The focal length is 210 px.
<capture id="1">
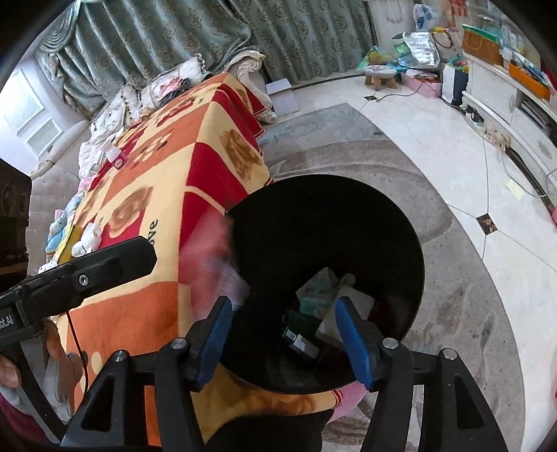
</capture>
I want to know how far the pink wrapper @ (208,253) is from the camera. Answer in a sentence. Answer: Relative to the camera, the pink wrapper @ (208,253) sits at a depth of 23.5 centimeters.
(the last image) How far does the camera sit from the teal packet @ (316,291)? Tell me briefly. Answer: The teal packet @ (316,291) is at a depth of 34.0 centimeters.
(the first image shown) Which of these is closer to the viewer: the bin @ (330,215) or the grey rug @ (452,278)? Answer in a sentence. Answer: Checking the bin @ (330,215) against the grey rug @ (452,278), the one with less depth is the bin.
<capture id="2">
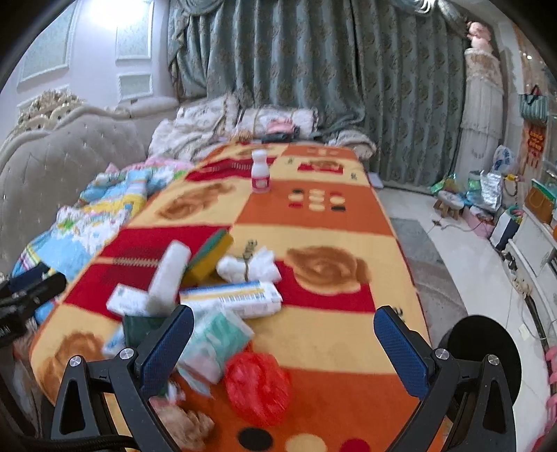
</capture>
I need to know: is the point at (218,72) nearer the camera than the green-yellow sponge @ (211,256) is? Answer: no
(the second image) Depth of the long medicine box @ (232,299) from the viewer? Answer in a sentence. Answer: The camera is separated from the long medicine box @ (232,299) by 25.7 centimeters.
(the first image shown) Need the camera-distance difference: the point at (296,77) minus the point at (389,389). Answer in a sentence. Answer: Taking the point at (389,389) as the reference, the point at (296,77) is farther away by 148.0 centimeters.
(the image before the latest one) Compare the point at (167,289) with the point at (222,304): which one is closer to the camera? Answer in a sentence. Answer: Comparing how far the point at (167,289) and the point at (222,304) are from the camera, the nearer is the point at (222,304).
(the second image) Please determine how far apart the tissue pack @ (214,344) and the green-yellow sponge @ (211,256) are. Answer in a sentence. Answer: The distance separating the tissue pack @ (214,344) and the green-yellow sponge @ (211,256) is roughly 12.8 centimeters.
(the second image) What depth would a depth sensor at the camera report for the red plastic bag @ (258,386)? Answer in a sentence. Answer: The estimated depth of the red plastic bag @ (258,386) from the camera is 14.2 centimeters.
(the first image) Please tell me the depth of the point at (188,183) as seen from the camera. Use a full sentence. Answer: The camera's distance to the point at (188,183) comes out to 27.0 centimeters.
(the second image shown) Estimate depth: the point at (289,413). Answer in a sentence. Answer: The point at (289,413) lies at roughly 16.6 centimeters from the camera.
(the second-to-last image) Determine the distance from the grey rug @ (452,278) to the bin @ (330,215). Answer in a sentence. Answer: The distance from the grey rug @ (452,278) to the bin @ (330,215) is 55.6 centimeters.
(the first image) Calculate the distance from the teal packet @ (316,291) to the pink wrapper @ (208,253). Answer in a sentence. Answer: The direct distance between the teal packet @ (316,291) and the pink wrapper @ (208,253) works out to 18.7 centimeters.
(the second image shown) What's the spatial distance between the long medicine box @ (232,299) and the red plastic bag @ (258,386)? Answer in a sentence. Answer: In the real scene, the long medicine box @ (232,299) and the red plastic bag @ (258,386) are separated by 13.0 centimeters, point to point.
